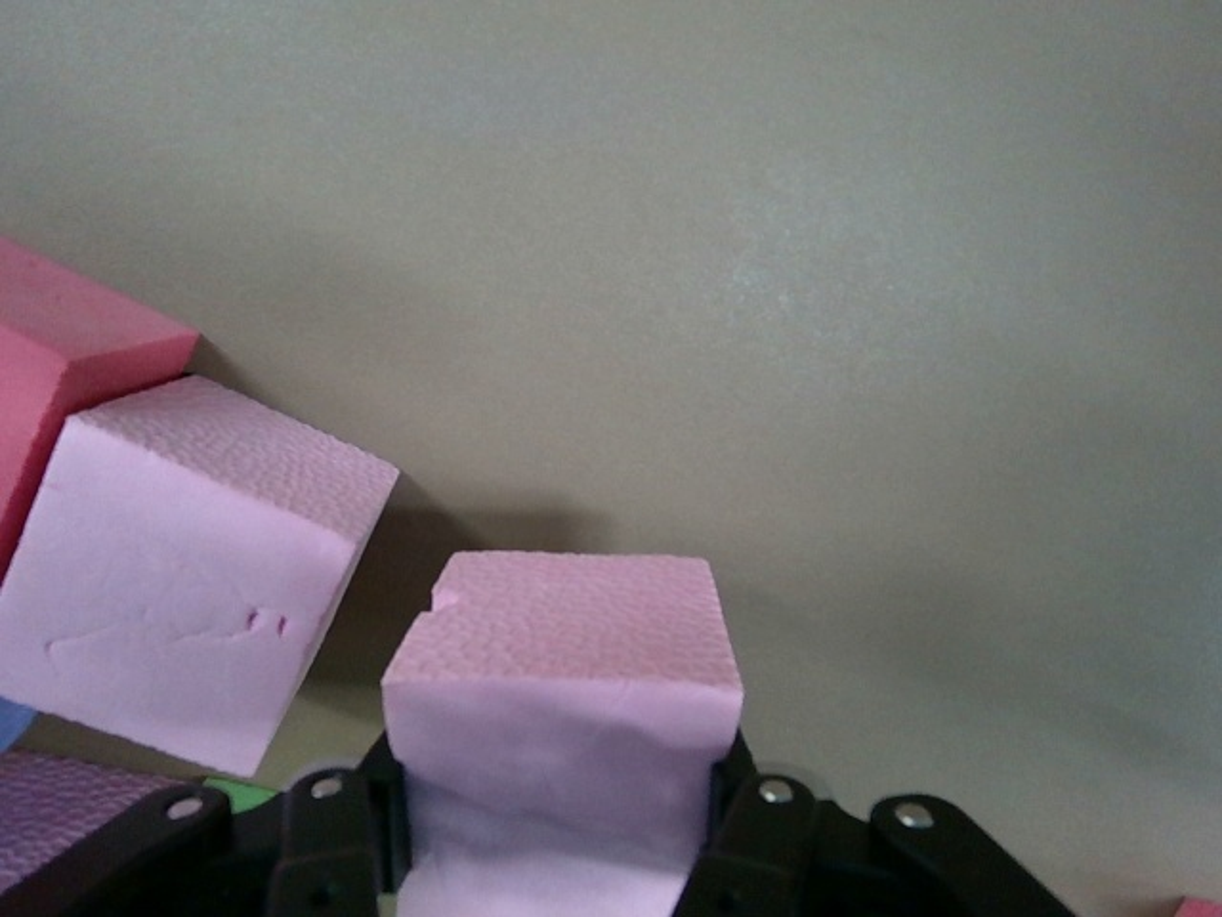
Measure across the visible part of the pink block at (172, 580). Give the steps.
True size ≈ 8.2 cm
Edges: (107, 729), (252, 402)
Apparent size = √((252 - 107)² + (729 - 402)²) = 358 px
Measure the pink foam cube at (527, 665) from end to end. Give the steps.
True size ≈ 5.8 cm
Edges: (410, 633), (735, 724)
Apparent size = √((735 - 410)² + (724 - 633)²) = 337 px
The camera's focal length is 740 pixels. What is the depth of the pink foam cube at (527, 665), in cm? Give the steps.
Distance from the camera = focal length × true size / apparent size = 740 × 5.8 / 337 = 12.7 cm
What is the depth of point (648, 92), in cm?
19.4
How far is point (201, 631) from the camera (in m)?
0.154
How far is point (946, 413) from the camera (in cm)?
22.6
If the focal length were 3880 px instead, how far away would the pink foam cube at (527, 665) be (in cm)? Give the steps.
Distance from the camera = focal length × true size / apparent size = 3880 × 5.8 / 337 = 66.8 cm
